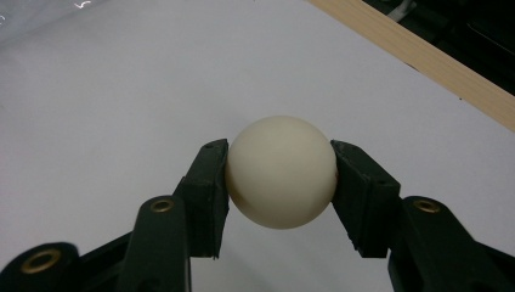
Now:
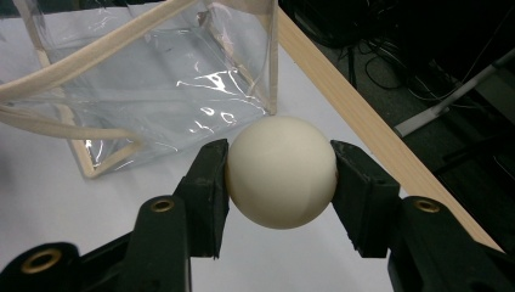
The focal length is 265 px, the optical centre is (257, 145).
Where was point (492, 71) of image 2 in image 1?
out of view
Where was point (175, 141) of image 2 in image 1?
[19, 24]
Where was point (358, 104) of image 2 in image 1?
out of view
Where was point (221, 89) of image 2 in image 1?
out of view
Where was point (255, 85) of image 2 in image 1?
out of view
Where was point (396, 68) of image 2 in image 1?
out of view
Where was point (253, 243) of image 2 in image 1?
[146, 118]
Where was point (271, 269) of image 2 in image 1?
[176, 141]
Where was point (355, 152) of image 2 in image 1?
on the gripper
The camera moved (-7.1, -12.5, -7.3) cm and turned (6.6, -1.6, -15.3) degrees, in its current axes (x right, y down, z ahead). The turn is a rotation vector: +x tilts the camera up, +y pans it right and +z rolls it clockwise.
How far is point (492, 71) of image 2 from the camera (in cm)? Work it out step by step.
Same point in image 1: out of view, so can't triangulate
Depth: about 119.2 cm
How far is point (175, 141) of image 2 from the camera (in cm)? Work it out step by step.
Same point in image 1: (19, 24)
Lens distortion: small
Without the rotation = (19, 24) rotated by (-6.6, 1.6, 15.3) degrees = (77, 9)
Shift in y = 9 - 141 = -132 px
Pixels from centre = 9 - 145 = -136 px
Depth = (focal length * move down - pixels from centre * move ahead) / shift = (265 * (-12.5) - (-136) * (-7.3)) / (-132) = (-3312.5 - 992.8) / (-132) = -4305.3 / (-132) = 32.6 cm
